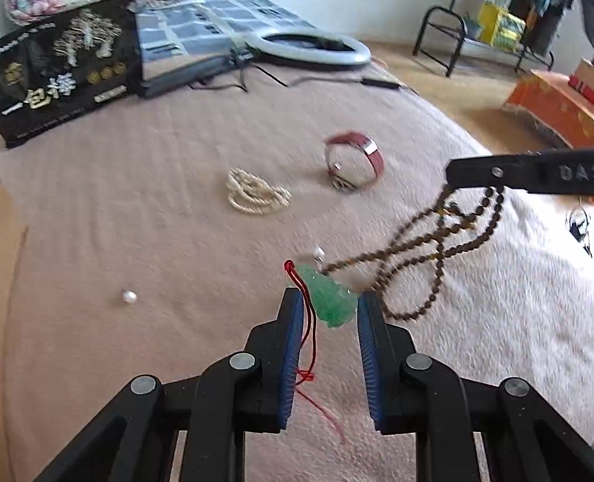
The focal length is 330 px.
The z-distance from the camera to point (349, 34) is 1682 mm.
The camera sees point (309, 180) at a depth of 319 mm.
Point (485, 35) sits 1521 mm from the camera.
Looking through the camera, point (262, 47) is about 497 mm away.
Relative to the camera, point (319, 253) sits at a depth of 257 mm.
